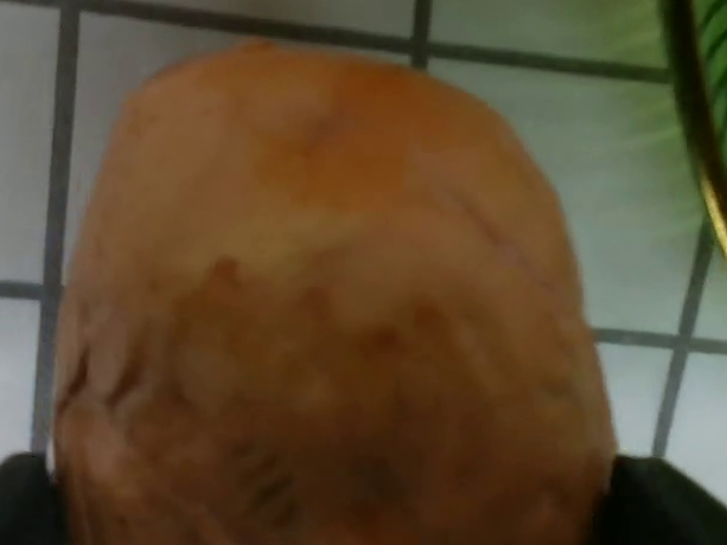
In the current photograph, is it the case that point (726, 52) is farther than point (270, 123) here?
Yes

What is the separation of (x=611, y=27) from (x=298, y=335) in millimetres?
86

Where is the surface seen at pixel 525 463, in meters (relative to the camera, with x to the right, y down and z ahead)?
(0.015, 0.018, 0.101)

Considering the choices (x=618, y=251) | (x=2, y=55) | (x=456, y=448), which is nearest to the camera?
(x=456, y=448)

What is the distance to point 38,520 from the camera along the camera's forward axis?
0.104m

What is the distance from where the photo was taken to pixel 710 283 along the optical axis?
0.558ft

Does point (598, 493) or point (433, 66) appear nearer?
point (598, 493)

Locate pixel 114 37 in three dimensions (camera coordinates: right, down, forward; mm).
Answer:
(-34, -32, 143)

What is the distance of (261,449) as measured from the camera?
9.8 cm

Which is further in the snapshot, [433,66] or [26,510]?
[433,66]

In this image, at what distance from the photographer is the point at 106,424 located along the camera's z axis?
0.102 m

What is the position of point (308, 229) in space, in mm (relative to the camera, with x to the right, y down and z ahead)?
(-5, -4, 97)

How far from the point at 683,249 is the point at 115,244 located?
0.318ft

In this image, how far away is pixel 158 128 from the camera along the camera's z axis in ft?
0.359

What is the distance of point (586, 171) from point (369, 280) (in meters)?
0.075

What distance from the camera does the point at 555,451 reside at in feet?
0.336

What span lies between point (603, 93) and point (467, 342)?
0.075m

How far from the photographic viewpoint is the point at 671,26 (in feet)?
0.427

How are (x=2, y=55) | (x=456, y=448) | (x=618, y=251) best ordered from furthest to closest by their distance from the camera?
1. (x=618, y=251)
2. (x=2, y=55)
3. (x=456, y=448)

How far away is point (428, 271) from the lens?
9.8cm

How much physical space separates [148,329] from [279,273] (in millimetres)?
14

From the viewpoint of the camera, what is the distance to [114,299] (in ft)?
0.338

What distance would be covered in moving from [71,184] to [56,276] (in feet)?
0.043
